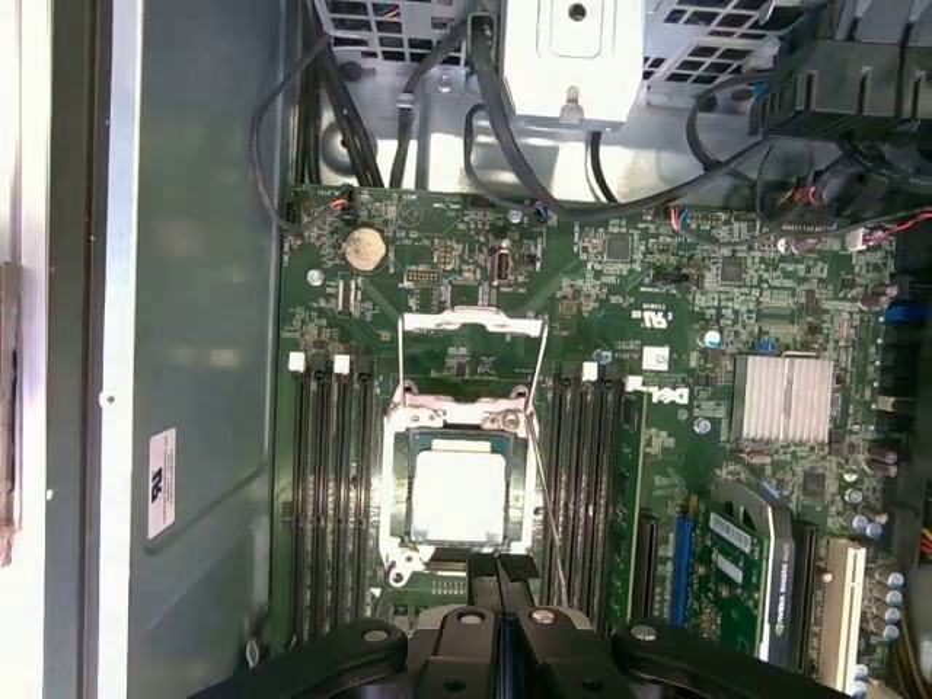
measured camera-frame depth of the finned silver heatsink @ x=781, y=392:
28.3 centimeters.
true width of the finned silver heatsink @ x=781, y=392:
4.8 centimeters.
